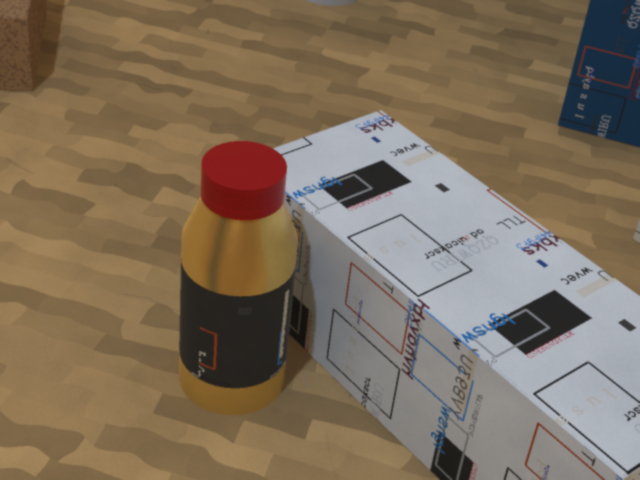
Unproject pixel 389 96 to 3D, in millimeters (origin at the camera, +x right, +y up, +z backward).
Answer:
(39, 81, -645)

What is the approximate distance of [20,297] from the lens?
1.598 feet

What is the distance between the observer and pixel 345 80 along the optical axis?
0.655 m

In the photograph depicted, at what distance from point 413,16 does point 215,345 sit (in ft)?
1.200

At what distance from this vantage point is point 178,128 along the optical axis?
60.0 cm

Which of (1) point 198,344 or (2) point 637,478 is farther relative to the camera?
(1) point 198,344

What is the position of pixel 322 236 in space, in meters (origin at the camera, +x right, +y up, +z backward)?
(0.001, 0.001, -0.437)

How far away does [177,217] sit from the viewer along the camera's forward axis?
0.541 metres

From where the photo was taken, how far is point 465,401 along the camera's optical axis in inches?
15.71

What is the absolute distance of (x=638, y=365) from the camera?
38.7cm

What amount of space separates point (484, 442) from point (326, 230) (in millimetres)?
99

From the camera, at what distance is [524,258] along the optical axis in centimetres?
42.7

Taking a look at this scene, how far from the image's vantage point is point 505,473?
1.294 ft

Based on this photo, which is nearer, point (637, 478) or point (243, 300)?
point (637, 478)

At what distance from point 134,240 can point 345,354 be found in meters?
0.128

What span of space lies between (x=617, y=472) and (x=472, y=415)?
0.206ft

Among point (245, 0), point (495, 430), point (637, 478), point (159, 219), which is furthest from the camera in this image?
point (245, 0)
